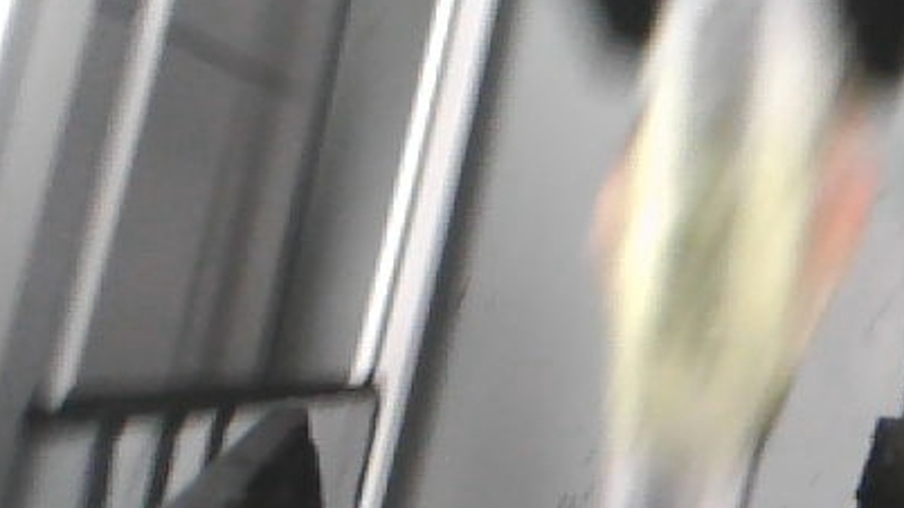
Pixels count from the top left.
**to get to the blurred marker at (x=711, y=246), which way does the gripper go and how far on each axis**
10 millimeters to the right, 34 millimeters up and 13 millimeters back

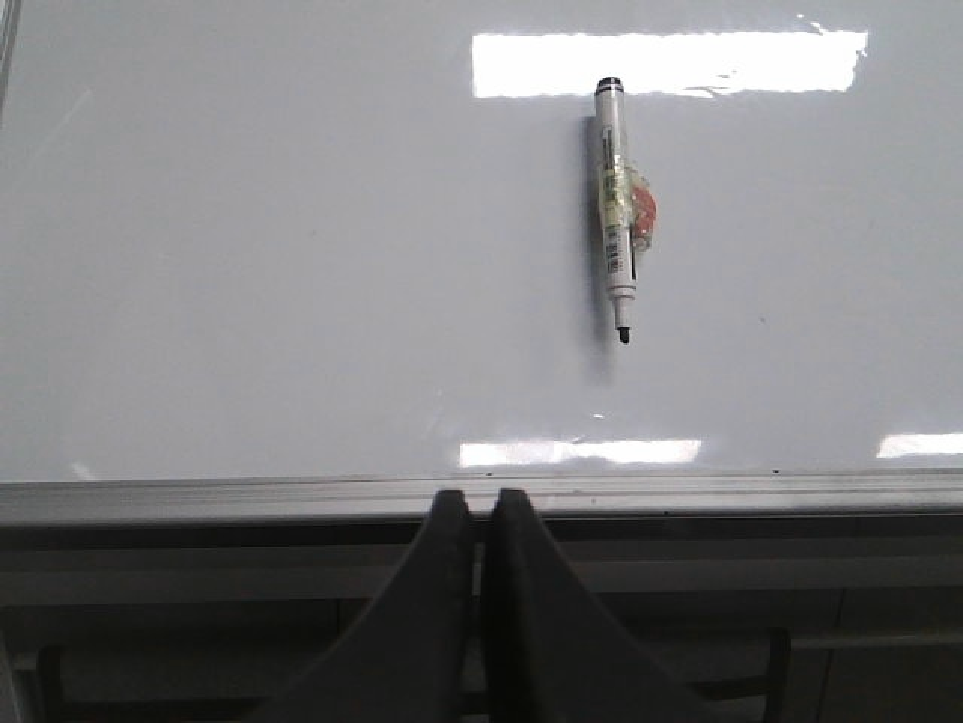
**to get to the marker at (x=617, y=211), which way does the gripper go and how far on each axis**
69 millimeters to the right, 1 millimeter up and 255 millimeters forward

